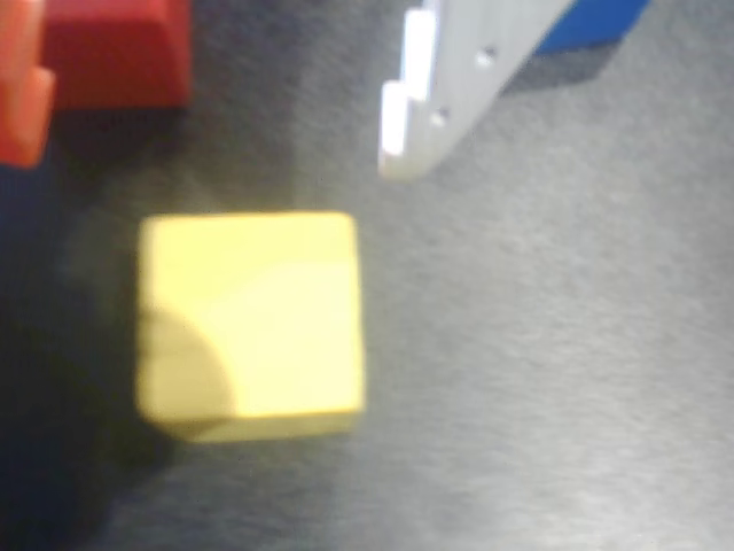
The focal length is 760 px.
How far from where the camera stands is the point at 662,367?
155 millimetres

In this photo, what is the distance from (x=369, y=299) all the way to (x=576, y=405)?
4.7 cm

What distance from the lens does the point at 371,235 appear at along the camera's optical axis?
0.15 m

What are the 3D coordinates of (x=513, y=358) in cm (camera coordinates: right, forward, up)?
(2.4, 15.0, -1.7)

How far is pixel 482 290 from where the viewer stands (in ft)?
0.50

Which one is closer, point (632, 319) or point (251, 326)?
point (251, 326)

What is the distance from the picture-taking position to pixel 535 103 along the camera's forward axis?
165mm

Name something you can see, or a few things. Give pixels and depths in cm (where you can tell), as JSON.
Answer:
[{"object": "yellow cube", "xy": [250, 326], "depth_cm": 11.3}, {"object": "red cube", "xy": [115, 52]}]

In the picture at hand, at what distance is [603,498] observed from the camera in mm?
146

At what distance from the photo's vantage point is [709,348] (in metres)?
0.16

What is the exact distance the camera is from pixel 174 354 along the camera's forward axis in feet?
0.36

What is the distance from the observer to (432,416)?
0.14 m

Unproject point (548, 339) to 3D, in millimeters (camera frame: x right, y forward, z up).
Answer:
(32, 152, -14)

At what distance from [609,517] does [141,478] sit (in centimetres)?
8.9

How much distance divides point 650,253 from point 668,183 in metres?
0.02

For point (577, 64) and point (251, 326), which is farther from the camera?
point (577, 64)

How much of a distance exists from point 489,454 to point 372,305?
0.120ft
